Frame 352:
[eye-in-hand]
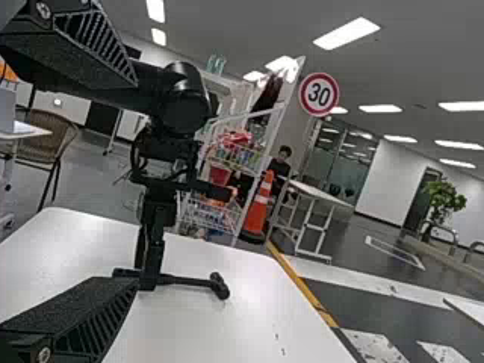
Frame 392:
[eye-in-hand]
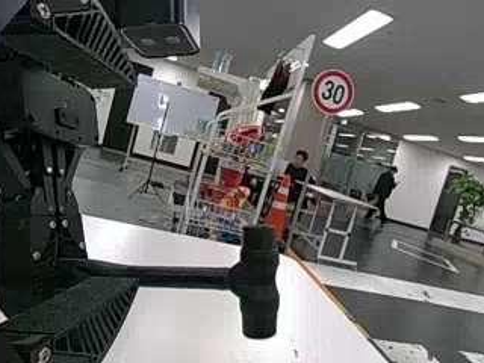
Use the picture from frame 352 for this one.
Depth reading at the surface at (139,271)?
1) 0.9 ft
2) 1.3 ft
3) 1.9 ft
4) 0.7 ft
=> 3) 1.9 ft
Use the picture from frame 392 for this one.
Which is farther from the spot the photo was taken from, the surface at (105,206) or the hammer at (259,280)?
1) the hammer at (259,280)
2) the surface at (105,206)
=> 2) the surface at (105,206)
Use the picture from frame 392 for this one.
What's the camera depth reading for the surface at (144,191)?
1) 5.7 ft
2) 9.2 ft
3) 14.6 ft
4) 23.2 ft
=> 3) 14.6 ft
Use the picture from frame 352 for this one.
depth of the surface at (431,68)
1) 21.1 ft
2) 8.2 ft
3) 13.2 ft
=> 3) 13.2 ft
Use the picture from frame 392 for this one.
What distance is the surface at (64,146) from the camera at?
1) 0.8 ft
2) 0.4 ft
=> 1) 0.8 ft
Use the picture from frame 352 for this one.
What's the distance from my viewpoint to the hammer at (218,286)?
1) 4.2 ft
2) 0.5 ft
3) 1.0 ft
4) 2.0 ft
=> 4) 2.0 ft
